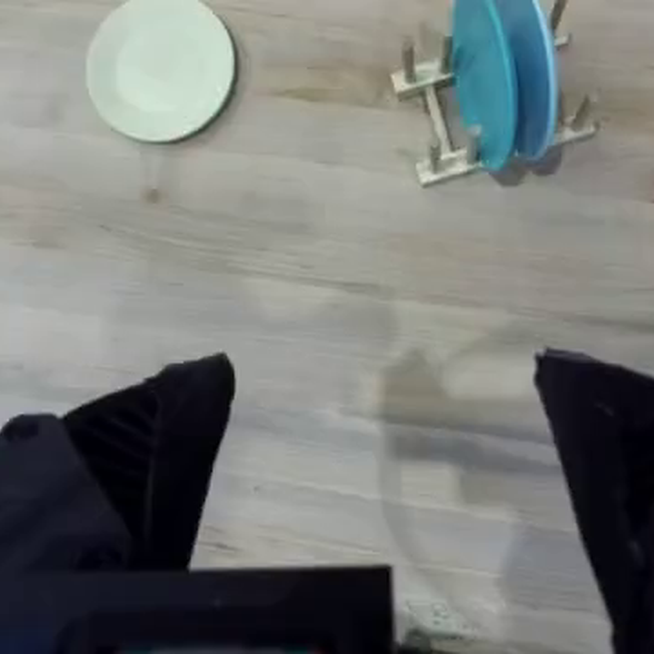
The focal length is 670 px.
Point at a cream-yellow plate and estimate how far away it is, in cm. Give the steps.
Pixel: (160, 62)
Edges: (88, 70), (235, 70)
Apparent size = 235 − 88 = 147 px
Actual size ≈ 11.5 cm
Distance from the camera = focal length × actual size ÷ apparent size = 670 × 11.5 ÷ 147 = 52.4 cm
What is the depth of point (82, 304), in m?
0.51
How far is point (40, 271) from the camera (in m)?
0.51
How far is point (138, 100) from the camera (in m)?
0.50
